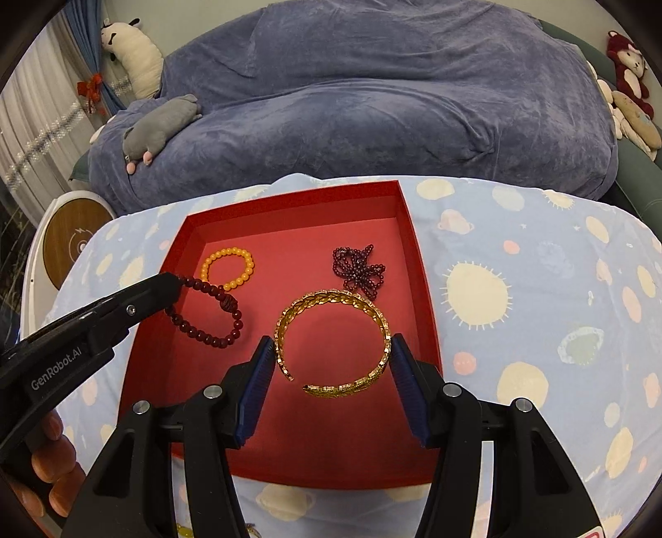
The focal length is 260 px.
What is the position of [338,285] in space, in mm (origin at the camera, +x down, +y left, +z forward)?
(6, -5, 227)

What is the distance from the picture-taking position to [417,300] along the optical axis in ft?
0.615

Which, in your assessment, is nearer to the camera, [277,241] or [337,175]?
[277,241]

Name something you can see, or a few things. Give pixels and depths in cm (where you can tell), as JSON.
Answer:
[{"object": "yellow bead bracelet", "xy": [230, 253]}, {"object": "round wooden-topped stand", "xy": [70, 244]}, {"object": "bunched maroon bead string", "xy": [360, 269]}, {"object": "dark red bead bracelet", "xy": [207, 315]}, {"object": "open gold bangle", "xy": [331, 296]}, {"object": "shallow red tray", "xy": [290, 199], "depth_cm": 24.5}]

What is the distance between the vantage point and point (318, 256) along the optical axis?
250 millimetres

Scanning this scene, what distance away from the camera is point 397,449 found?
14.1cm

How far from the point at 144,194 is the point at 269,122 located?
0.612 m

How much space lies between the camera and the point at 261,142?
26.28 inches

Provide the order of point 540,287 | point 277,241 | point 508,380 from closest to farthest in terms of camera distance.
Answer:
point 508,380
point 540,287
point 277,241

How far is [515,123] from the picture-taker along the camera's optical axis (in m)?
0.497

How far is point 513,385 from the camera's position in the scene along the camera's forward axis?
146 millimetres

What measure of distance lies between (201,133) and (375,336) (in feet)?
3.137

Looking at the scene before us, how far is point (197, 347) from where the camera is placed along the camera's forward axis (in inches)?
8.40

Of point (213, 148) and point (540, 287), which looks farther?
point (213, 148)

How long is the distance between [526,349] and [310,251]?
22.0 centimetres

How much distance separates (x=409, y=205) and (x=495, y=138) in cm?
54.8

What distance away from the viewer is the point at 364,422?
157 mm

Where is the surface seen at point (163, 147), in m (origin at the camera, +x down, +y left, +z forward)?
(-0.538, 0.691, 0.779)
